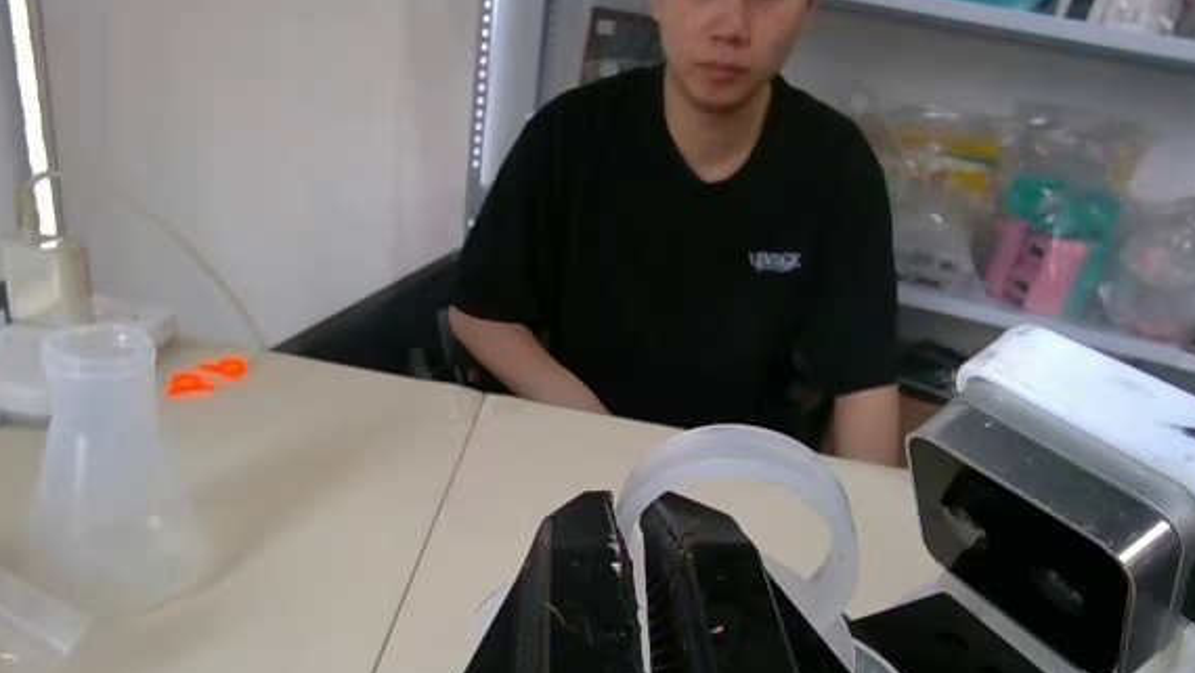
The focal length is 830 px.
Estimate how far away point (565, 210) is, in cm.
95.2
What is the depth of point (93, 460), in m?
0.376
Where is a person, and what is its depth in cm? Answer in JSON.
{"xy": [720, 263], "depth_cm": 94.4}
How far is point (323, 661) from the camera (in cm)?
40.1
